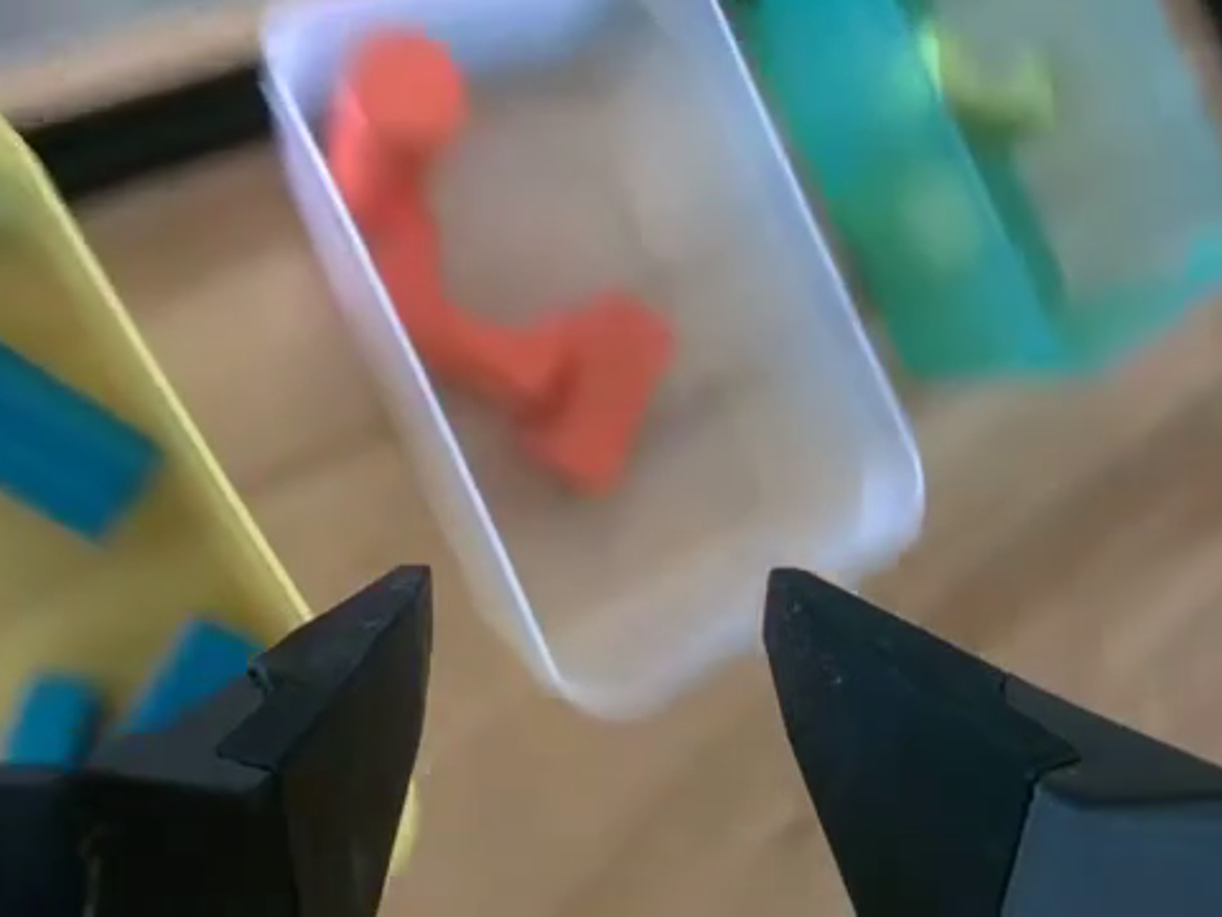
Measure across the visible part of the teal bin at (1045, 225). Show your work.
True size ≈ 13.6 cm
Opposite edges: (836, 223), (1179, 59)
Apparent size = √((1179 − 836)² + (223 − 59)²) = 380 px
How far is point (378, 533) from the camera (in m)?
0.24
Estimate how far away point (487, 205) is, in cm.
26.6
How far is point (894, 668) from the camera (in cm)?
7.7
